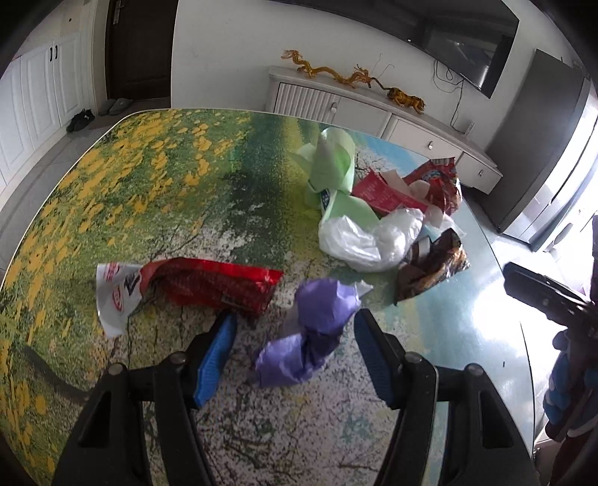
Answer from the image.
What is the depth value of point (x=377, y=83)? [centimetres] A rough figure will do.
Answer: 95
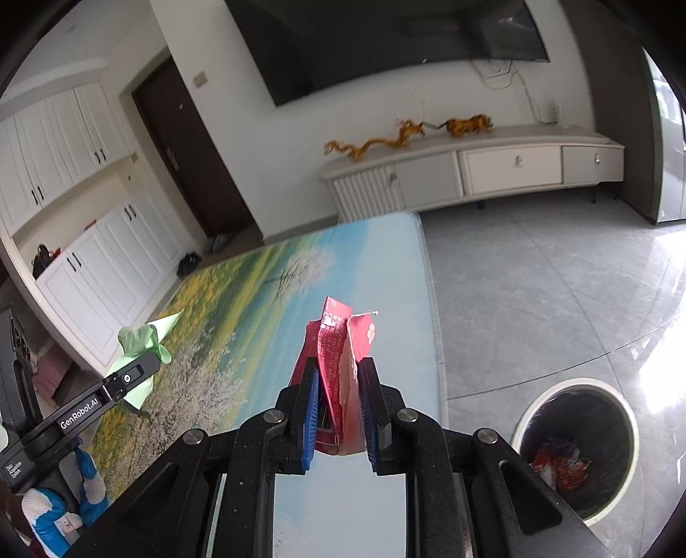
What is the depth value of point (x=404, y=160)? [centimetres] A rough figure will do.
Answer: 101
